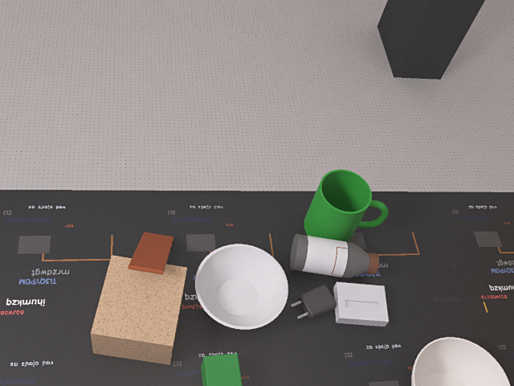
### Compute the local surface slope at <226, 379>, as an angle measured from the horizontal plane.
0 deg

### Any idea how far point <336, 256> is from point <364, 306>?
7.9 cm

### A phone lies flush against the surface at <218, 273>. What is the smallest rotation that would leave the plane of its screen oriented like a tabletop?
45 deg

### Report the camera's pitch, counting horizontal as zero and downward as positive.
54 deg

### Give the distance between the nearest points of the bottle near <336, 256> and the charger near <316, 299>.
1.5 cm

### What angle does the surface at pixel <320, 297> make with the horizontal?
0 deg

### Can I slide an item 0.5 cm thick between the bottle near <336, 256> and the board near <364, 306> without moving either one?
yes

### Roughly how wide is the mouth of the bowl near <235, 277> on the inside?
11.7 cm

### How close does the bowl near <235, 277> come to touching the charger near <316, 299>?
2.7 cm

